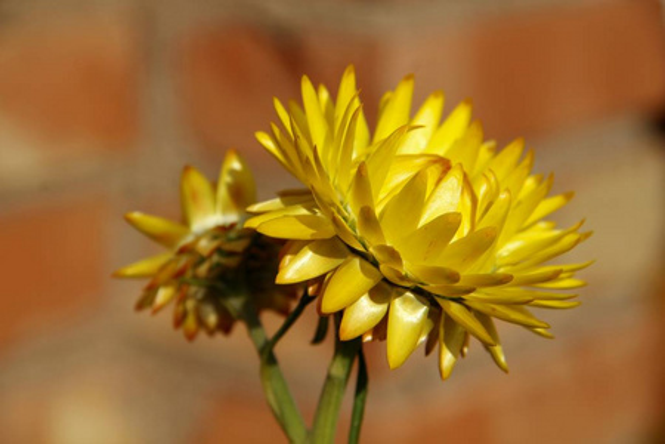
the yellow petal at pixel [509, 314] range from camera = 10.3 inches.
